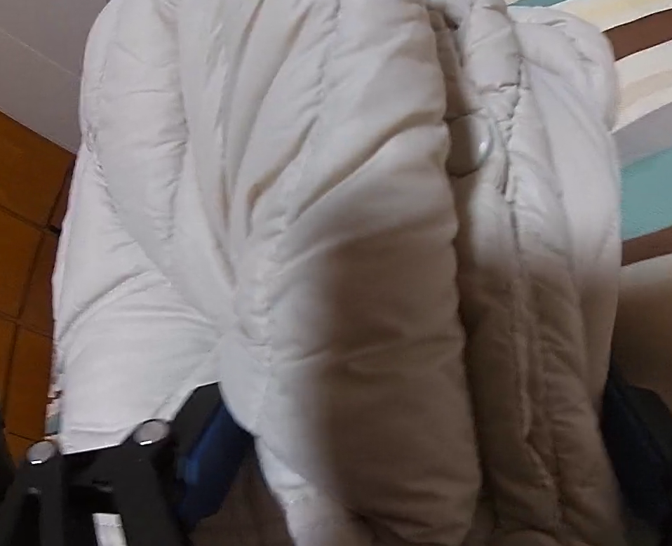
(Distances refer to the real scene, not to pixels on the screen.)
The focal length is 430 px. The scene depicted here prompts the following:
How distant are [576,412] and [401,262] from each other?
0.160ft

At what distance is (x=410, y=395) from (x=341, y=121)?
1.94 inches

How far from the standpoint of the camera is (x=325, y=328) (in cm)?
7.3

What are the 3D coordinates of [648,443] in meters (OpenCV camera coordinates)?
(0.059, 0.036, 0.063)

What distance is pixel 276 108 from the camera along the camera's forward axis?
0.081 metres

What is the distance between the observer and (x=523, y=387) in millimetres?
77

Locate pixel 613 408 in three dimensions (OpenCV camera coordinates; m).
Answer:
(0.061, 0.033, 0.079)

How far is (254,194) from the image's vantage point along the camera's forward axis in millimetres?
84

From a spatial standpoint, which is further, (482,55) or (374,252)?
(482,55)

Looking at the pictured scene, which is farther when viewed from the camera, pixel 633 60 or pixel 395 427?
pixel 633 60

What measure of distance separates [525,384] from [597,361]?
0.026 m

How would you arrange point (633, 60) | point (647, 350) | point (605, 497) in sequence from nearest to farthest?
1. point (605, 497)
2. point (647, 350)
3. point (633, 60)

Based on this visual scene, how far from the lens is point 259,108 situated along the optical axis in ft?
0.275

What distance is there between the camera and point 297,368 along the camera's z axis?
7.5 cm

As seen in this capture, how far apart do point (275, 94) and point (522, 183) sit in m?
0.057

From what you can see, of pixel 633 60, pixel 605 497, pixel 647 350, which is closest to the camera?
pixel 605 497

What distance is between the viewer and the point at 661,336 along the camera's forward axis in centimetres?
8.8

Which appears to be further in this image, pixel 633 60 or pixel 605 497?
pixel 633 60

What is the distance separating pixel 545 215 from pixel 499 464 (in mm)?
55

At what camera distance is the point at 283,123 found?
0.260ft

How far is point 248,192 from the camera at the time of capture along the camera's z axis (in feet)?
0.279

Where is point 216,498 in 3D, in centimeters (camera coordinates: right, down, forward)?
(-2.7, 4.8, 8.0)
